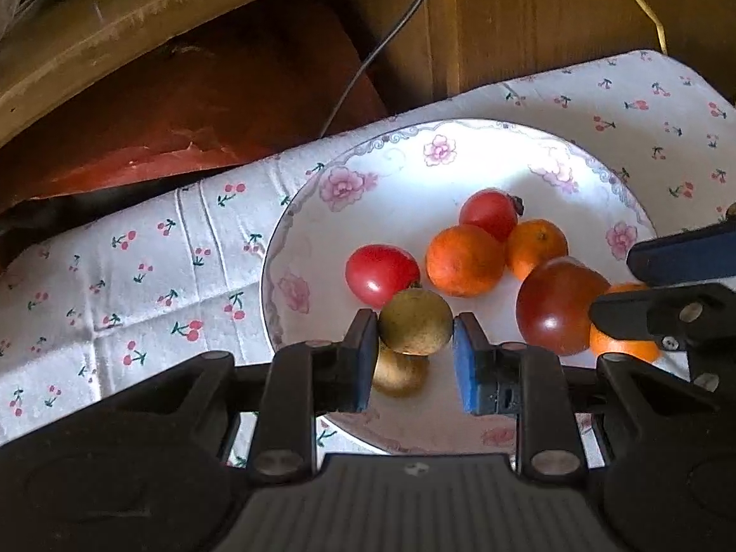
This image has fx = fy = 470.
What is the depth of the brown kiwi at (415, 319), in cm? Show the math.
Actual size ≈ 2.3 cm
Edge pixels: (415, 287), (415, 355)
Size in pixels = 355 − 287 = 68 px
Distance from the camera = focal length × actual size ÷ size in pixels = 470 × 2.3 ÷ 68 = 15.9 cm
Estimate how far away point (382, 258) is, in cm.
20.8
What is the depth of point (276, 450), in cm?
6.2
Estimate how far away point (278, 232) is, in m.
0.222
